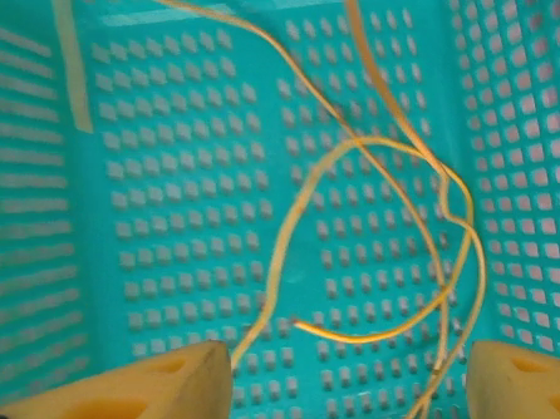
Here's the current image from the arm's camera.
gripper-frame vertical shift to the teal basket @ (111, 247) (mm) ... down: 64
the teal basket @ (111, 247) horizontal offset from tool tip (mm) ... left: 116
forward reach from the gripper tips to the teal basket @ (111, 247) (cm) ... 14
